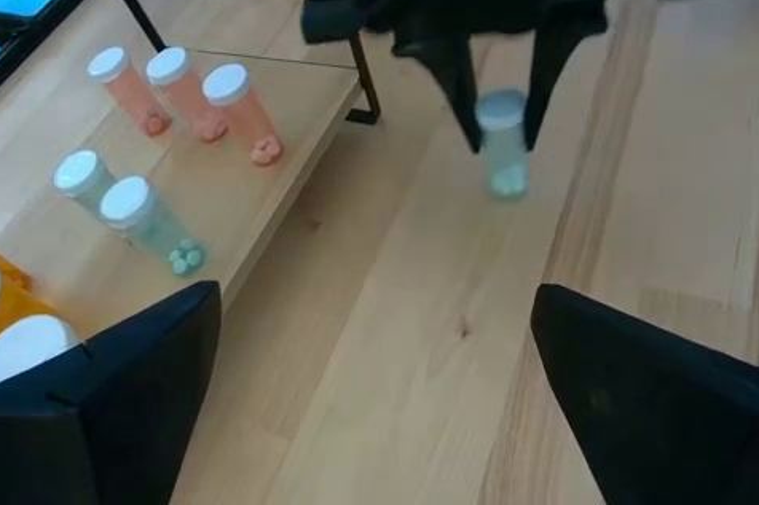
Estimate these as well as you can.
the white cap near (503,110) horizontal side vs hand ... right
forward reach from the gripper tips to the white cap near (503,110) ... 0.17m
